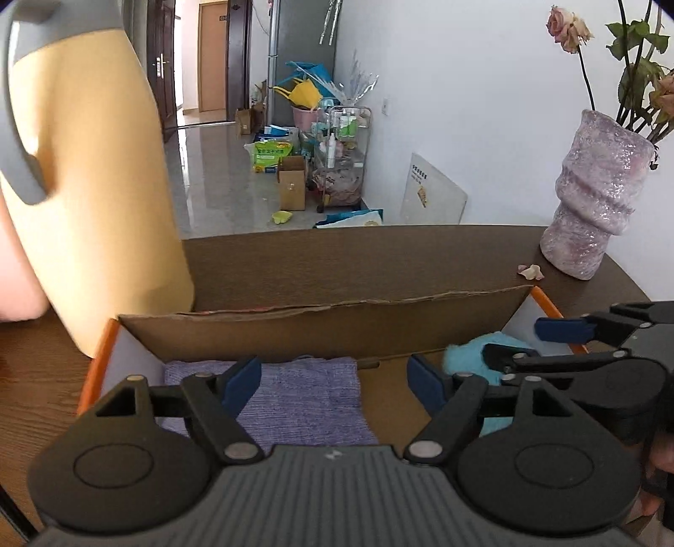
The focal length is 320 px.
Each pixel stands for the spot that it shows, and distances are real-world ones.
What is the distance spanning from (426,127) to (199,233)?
1.410m

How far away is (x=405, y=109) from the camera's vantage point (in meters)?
1.289

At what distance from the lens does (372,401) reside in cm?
22.1

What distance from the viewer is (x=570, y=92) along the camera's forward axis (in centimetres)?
48.3

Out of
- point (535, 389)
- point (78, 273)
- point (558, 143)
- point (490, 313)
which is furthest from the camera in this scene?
point (558, 143)

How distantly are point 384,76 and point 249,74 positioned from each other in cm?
291.0

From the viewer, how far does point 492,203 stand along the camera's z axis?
2.829 feet

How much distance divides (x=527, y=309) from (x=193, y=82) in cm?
481.2

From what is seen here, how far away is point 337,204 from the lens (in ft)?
6.451

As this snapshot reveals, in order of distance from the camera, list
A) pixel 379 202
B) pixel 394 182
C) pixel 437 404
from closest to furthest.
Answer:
1. pixel 437 404
2. pixel 394 182
3. pixel 379 202

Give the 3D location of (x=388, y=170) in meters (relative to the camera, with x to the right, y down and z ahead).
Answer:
(0.274, -0.576, 1.551)

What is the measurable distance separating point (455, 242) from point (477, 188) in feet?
2.099

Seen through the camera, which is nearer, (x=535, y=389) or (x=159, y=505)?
(x=159, y=505)

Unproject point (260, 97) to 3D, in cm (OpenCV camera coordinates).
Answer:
(-85.1, -210.0, 310.0)

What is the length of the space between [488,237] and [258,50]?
4.176m

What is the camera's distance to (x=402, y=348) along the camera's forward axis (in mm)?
247

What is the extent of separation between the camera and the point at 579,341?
6.77 inches

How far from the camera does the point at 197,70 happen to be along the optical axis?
3.361 m

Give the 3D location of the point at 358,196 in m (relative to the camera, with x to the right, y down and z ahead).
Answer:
(0.149, -0.539, 1.960)

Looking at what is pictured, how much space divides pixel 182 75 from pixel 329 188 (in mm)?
3454

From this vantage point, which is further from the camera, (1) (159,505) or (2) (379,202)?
(2) (379,202)

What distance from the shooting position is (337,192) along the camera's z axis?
6.309ft

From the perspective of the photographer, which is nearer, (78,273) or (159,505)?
(159,505)
